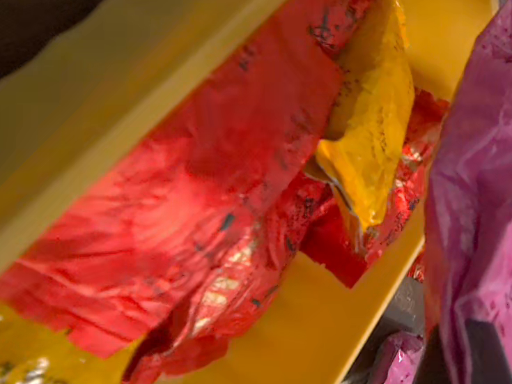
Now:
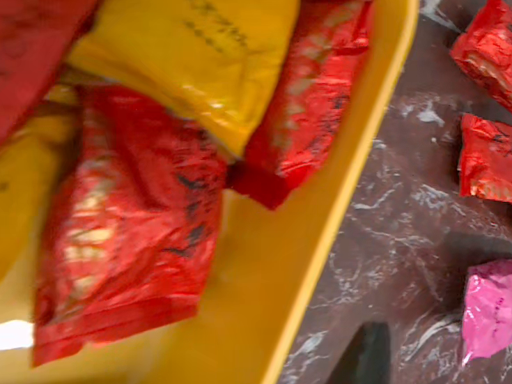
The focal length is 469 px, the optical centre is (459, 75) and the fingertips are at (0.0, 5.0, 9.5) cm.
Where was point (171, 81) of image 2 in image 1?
[353, 184]
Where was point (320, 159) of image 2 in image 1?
[384, 250]
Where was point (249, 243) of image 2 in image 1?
[296, 304]
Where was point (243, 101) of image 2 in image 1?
[377, 202]
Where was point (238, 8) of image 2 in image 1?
[393, 124]
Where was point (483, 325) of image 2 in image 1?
out of view
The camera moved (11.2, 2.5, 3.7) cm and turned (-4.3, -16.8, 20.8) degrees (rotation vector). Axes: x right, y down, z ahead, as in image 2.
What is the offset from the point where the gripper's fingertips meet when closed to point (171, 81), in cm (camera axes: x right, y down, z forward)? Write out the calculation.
In image 1: (353, 184)
Lens distortion: small
Without the rotation = (353, 184) rotated by (4.3, 16.8, -20.8) degrees = (528, 152)
Parallax in x = 528 − 171 = 357 px
Pixels from centre = 528 − 459 = 69 px
Depth = (focal length × move right − pixels from centre × move ahead) ÷ parallax = (469 × 11.2 − 69 × 3.7) ÷ 357 = (5252.8 − 255.3) ÷ 357 = 4997.5 ÷ 357 = 14.0 cm
Right of the camera = (x − centre x) × depth ÷ focal length = (171 − 459) × 14.0 ÷ 469 = -8.6 cm
Down from the camera = (y − centre y) × depth ÷ focal length = (81 − 75) × 14.0 ÷ 469 = 0.2 cm
Offset = (right, down, depth) − fingertips = (-8.6, 0.2, 14.0) − (0.0, 5.0, 9.5) = (-8.6, -4.8, 4.5) cm
Would the fingertips close on that exact spot? no
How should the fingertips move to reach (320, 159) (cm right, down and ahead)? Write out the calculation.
In image 1: (384, 250)
Lens distortion: small
Without the rotation = (384, 250) rotated by (4.3, 16.8, -20.8) degrees = (580, 204)
Parallax in x = 580 − 320 = 260 px
Pixels from centre = 580 − 459 = 121 px
Depth = (focal length × move right − pixels from centre × move ahead) ÷ parallax = (469 × 11.2 − 121 × 3.7) ÷ 260 = (5252.8 − 447.7) ÷ 260 = 4805.1 ÷ 260 = 18.5 cm
Right of the camera ≈ -5.5 cm
Down from the camera ≈ 3.1 cm
Offset = (right, down, depth) − fingertips = (-5.5, 3.1, 18.5) − (0.0, 5.0, 9.5) = (-5.5, -1.9, 9.0) cm
Would the fingertips close on that exact spot? no
